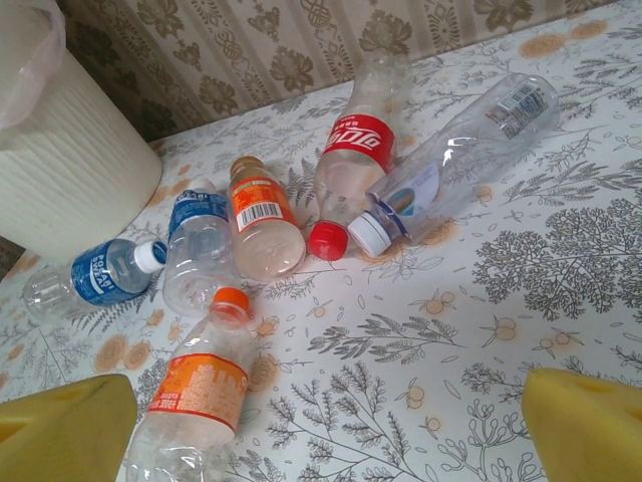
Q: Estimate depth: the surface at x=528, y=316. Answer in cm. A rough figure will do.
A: About 24 cm.
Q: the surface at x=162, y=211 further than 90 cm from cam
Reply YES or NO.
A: NO.
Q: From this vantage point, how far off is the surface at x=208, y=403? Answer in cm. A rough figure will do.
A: About 25 cm.
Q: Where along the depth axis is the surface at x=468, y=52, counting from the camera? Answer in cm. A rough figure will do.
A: About 44 cm.
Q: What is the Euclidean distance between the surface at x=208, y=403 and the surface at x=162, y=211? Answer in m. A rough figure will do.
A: About 0.34 m.
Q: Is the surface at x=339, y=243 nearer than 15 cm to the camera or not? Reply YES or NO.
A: NO.
